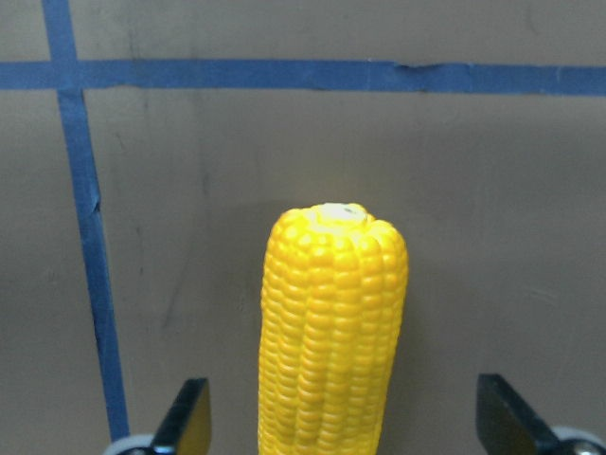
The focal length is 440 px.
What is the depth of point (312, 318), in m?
0.131
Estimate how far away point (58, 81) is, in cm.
16.4
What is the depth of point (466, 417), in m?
0.197
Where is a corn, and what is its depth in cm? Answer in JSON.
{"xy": [335, 267], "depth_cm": 12.9}
